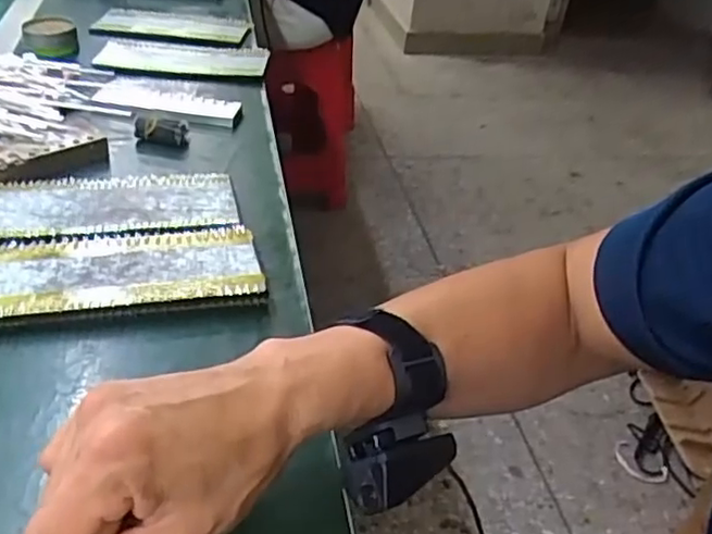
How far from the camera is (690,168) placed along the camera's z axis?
8.763 feet

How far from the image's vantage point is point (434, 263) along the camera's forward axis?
191.2cm

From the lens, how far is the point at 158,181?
605 millimetres

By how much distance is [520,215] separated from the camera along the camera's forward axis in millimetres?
2215

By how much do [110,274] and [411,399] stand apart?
0.240m

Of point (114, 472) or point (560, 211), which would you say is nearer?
point (114, 472)

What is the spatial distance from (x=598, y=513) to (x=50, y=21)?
117.0cm

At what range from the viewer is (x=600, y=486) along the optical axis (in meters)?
1.333

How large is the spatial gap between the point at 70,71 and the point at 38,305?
0.383 meters

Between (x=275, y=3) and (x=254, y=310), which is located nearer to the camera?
(x=254, y=310)

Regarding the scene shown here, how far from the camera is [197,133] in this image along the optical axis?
2.256 ft

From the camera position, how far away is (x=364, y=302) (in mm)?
1761

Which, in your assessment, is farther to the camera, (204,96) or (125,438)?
(204,96)

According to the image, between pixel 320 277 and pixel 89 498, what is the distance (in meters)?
1.523

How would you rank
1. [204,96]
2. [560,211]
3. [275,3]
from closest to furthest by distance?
[204,96], [275,3], [560,211]

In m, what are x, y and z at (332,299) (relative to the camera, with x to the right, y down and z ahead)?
(-0.061, 0.081, 1.717)

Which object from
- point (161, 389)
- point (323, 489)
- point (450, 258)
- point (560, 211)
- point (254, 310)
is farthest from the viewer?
point (560, 211)

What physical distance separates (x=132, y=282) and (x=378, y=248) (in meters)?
1.476

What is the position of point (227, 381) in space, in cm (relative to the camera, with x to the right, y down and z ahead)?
(-5.8, 5.2, 31.3)

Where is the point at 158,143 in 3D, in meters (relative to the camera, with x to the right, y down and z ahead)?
(-0.189, -0.117, 0.662)

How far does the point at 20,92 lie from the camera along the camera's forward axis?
2.154ft

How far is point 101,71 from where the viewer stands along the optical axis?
770 millimetres

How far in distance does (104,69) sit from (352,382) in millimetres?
591
